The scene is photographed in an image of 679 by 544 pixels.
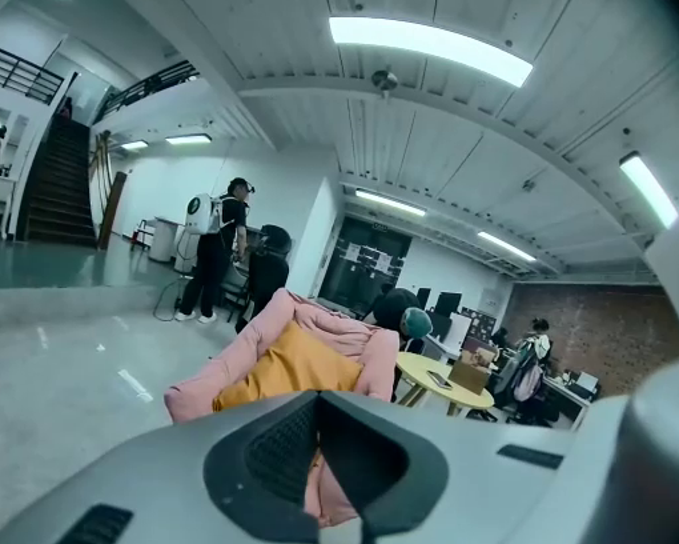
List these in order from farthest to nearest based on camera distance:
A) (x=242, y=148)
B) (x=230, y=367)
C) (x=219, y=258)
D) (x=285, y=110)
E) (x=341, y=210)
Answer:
(x=341, y=210) > (x=242, y=148) > (x=285, y=110) > (x=219, y=258) > (x=230, y=367)

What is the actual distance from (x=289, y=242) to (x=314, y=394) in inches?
48.69

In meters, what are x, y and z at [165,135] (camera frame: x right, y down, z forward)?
(-3.464, -3.005, 2.886)

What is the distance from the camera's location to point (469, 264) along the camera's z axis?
14.887 feet

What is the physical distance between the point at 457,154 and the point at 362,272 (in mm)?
2935

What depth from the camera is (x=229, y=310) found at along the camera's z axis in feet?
8.47

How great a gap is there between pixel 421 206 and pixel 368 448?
12.329ft

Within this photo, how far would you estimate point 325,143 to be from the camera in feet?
9.21

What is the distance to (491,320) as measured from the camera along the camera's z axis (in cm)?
156.0

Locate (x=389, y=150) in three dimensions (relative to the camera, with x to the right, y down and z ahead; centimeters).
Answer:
(69.5, -164.3, 253.4)

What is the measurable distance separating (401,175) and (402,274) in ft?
7.34

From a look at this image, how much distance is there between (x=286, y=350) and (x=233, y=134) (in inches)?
151.84

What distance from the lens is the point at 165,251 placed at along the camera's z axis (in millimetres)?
2663

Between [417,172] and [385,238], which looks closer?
[417,172]

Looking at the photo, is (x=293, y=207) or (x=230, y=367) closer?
(x=230, y=367)

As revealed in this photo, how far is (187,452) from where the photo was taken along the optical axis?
0.04 meters

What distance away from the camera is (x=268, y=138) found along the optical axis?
100.17 inches

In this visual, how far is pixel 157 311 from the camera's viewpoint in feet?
5.22

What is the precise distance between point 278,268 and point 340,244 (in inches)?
136.52

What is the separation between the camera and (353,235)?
461.2 centimetres

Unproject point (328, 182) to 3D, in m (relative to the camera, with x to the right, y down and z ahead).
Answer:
(-0.157, -1.435, 3.096)

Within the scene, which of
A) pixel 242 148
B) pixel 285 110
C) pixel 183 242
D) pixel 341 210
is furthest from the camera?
pixel 341 210

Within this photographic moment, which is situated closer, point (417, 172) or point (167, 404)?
point (167, 404)
